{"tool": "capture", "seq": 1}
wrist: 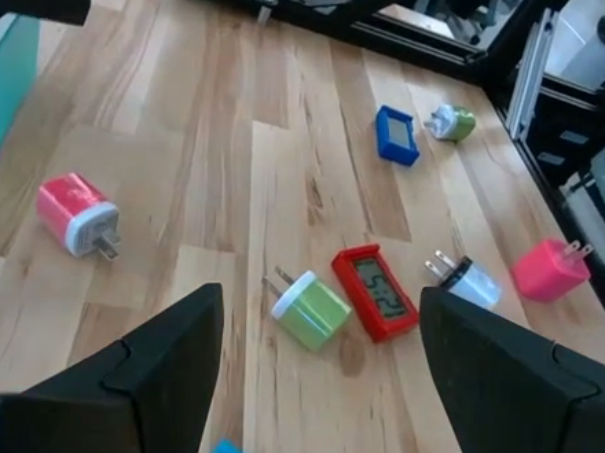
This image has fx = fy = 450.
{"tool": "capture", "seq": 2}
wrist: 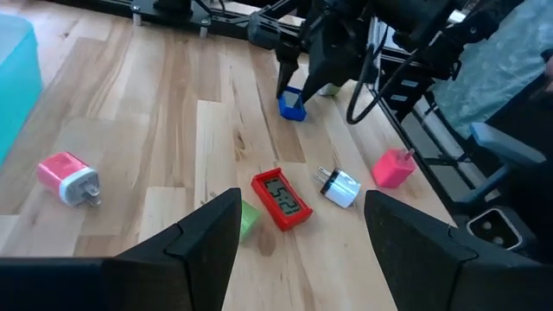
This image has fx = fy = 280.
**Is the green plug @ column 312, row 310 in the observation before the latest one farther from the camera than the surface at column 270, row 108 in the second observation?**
No

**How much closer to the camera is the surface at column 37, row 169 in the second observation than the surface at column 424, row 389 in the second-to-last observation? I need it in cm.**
4.9 cm

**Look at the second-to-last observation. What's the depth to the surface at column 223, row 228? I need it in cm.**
Approx. 29.7 cm

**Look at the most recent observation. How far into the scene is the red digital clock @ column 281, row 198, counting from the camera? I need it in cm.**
Approx. 29.0 cm

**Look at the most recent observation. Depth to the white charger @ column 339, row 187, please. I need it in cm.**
Approx. 30.2 cm

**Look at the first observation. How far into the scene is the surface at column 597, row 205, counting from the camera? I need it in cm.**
Approx. 255.6 cm

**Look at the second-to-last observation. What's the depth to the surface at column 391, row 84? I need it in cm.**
Approx. 52.2 cm

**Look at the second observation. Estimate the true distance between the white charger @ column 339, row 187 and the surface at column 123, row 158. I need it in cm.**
Approx. 22.6 cm

